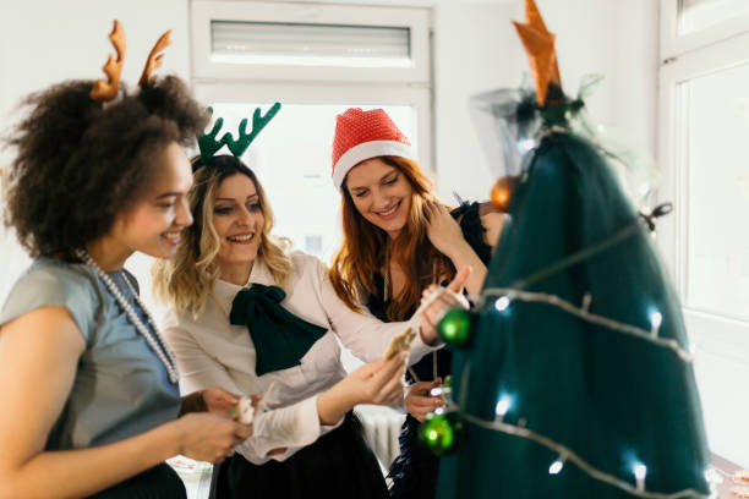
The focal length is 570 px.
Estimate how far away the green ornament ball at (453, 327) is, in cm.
80.0
